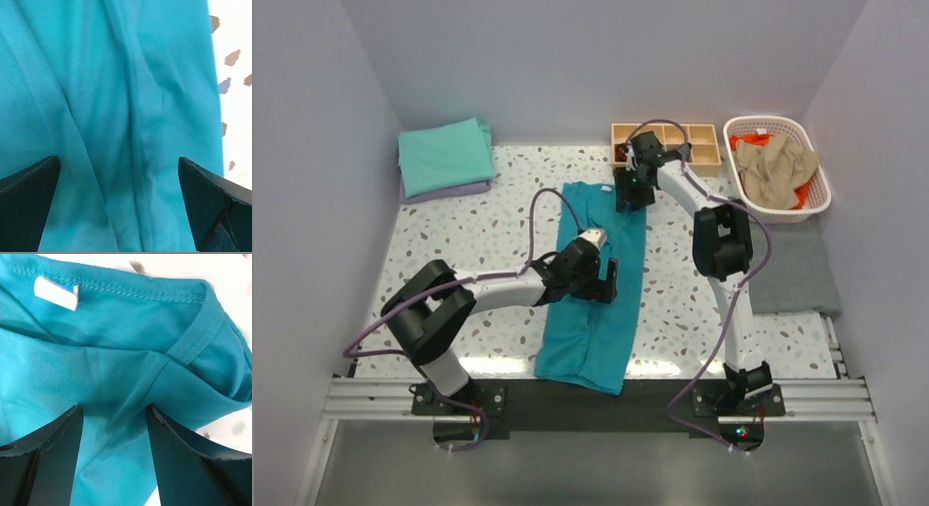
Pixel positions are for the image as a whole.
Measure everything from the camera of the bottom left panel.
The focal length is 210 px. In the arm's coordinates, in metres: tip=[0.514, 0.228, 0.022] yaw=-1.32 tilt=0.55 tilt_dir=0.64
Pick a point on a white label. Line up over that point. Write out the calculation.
White label: pixel (55, 293)
Going straight down, the gripper lands at: (114, 408)
Gap right in the image ~ -0.032 m
Gap up in the image ~ 0.076 m
Image right, in the arm's axes = (cos(yaw), sin(yaw)) = (cos(-1.32), sin(-1.32)) = (0.248, -0.969)
Image up, in the arm's axes = (-sin(yaw), cos(yaw)) = (0.969, 0.248)
Move = gap right * image right + gap up * image up = -0.032 * (0.248, -0.969) + 0.076 * (0.969, 0.248) = (0.066, 0.050) m
Goal = tip + move = (0.514, 0.228) + (0.066, 0.050) = (0.580, 0.278) m
Length of the move = sqrt(0.066**2 + 0.050**2) = 0.083 m
Lined up before moving (within 0.02 m)? 0.083 >= 0.02, so no
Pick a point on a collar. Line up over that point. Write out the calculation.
Collar: pixel (196, 332)
Going straight down, the gripper lands at: (114, 408)
Gap right in the image ~ 0.048 m
Gap up in the image ~ 0.055 m
Image right, in the arm's axes = (cos(yaw), sin(yaw)) = (cos(-1.32), sin(-1.32)) = (0.248, -0.969)
Image up, in the arm's axes = (-sin(yaw), cos(yaw)) = (0.969, 0.248)
Move = gap right * image right + gap up * image up = 0.048 * (0.248, -0.969) + 0.055 * (0.969, 0.248) = (0.065, -0.033) m
Goal = tip + move = (0.514, 0.228) + (0.065, -0.033) = (0.579, 0.195) m
Length of the move = sqrt(0.065**2 + (-0.033)**2) = 0.073 m
Lined up before moving (within 0.02 m)? 0.073 >= 0.02, so no
